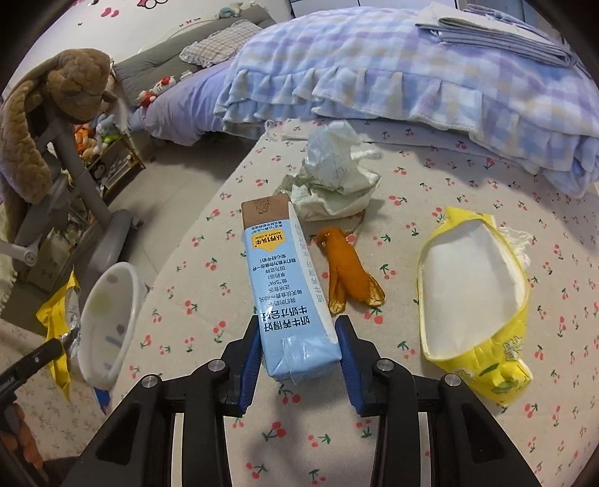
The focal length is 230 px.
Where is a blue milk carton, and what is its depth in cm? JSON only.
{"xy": [284, 284], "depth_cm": 11.3}
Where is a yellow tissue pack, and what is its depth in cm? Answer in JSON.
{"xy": [476, 295], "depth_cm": 9.7}
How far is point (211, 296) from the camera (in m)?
0.191
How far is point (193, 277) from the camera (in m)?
0.207
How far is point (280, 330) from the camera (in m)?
0.100
